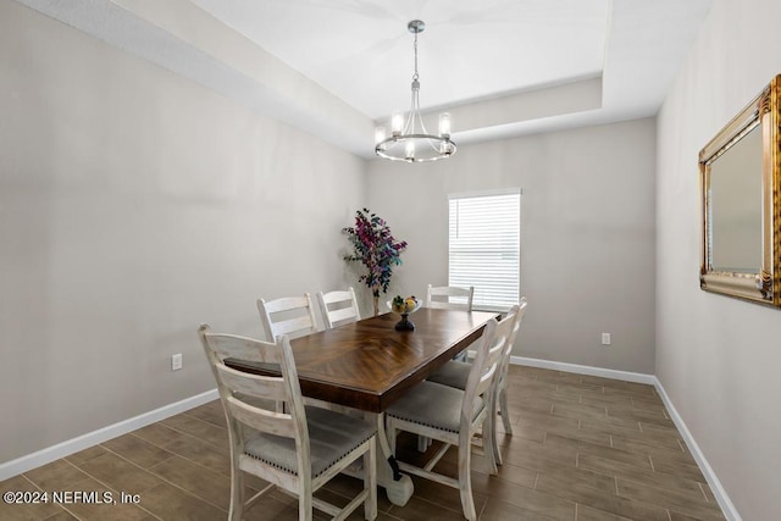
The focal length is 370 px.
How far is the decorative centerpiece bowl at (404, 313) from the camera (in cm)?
241.0
